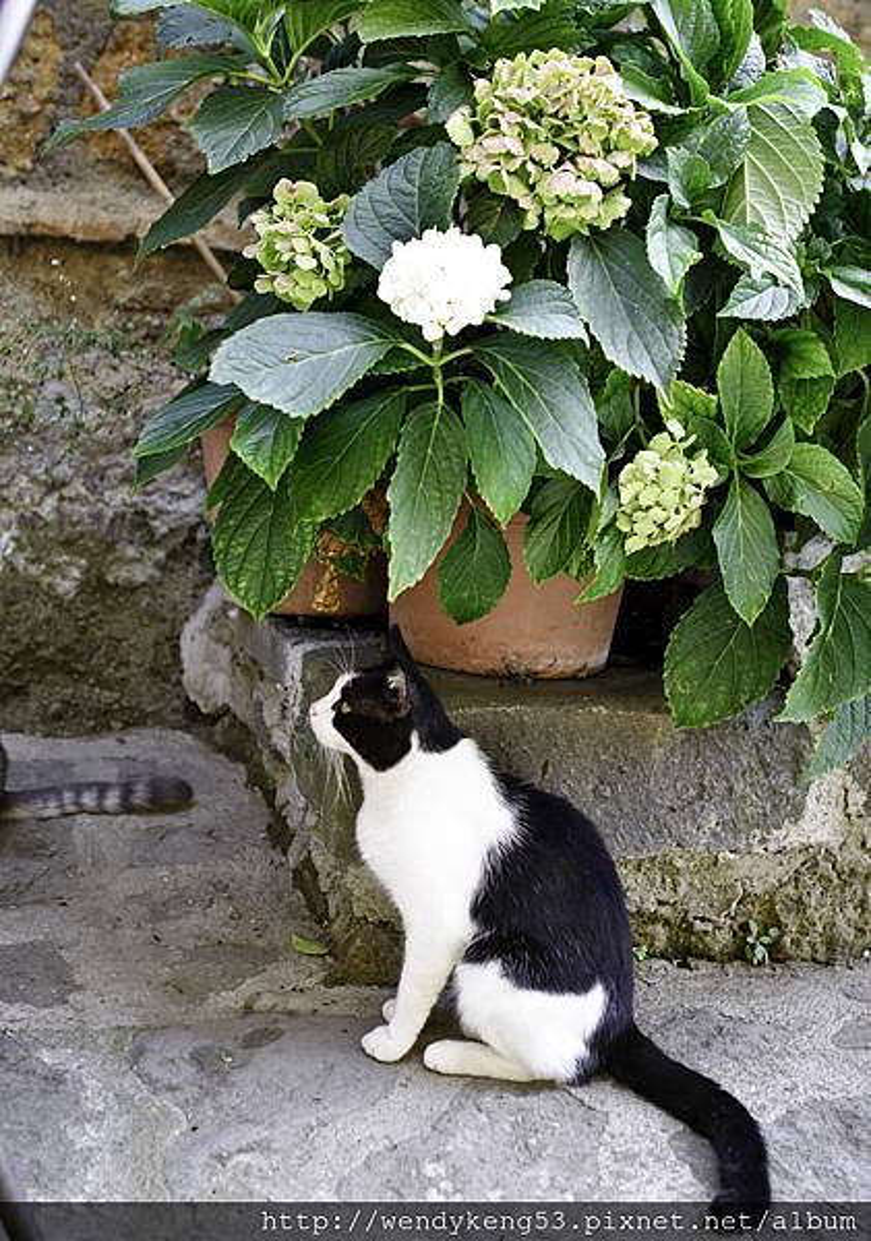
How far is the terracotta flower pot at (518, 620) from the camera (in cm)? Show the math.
Endpoints: (389, 606), (619, 606)
Physical size ≈ 20.1 cm
Size in pixels = 619 - 389 = 230 px
Focal length ≈ 2870 px
Distance from the camera = focal length · physical size / size in pixels = 2870 · 20.1 / 230 = 250.8 cm
